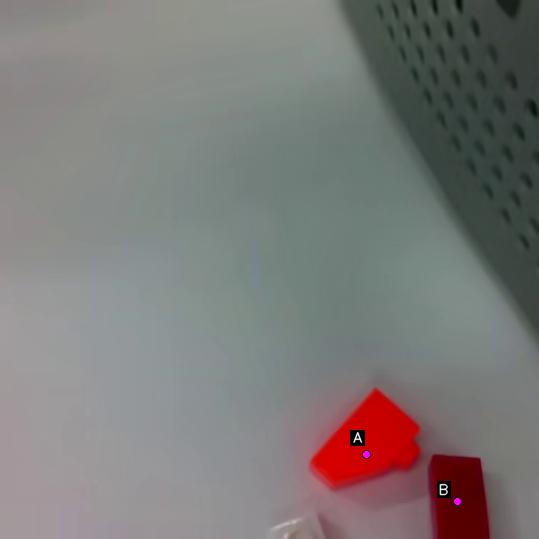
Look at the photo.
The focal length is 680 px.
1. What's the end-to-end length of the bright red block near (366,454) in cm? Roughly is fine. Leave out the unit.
3
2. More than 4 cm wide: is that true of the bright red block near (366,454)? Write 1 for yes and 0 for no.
0
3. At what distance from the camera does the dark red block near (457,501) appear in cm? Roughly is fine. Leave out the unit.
21
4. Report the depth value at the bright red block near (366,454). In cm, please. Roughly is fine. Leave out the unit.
22
